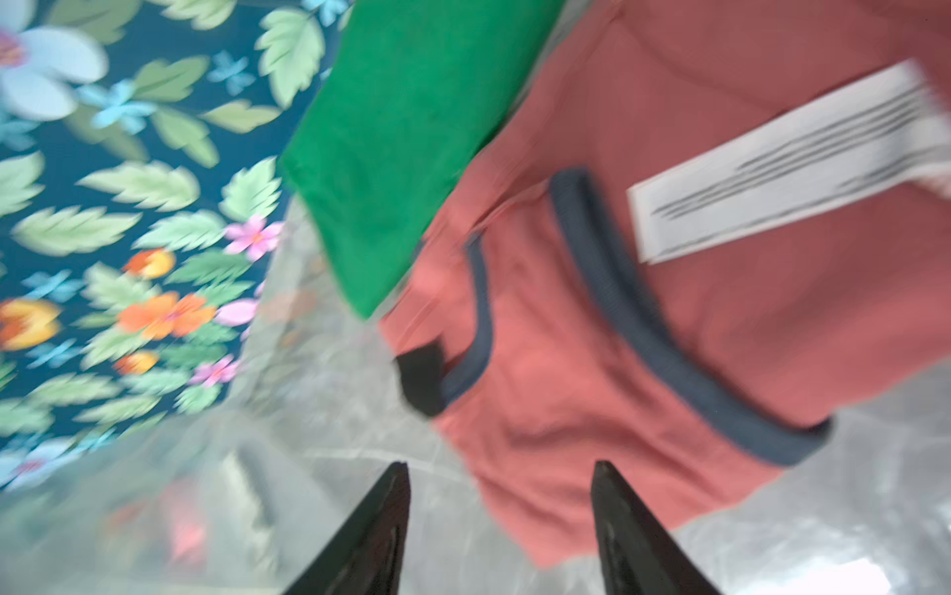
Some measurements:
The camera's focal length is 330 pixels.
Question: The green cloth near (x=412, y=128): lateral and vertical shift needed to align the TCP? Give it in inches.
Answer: Go 2.1 inches to the left and 3.1 inches up.

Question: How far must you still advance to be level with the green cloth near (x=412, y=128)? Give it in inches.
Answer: About 7.2 inches, forward only.

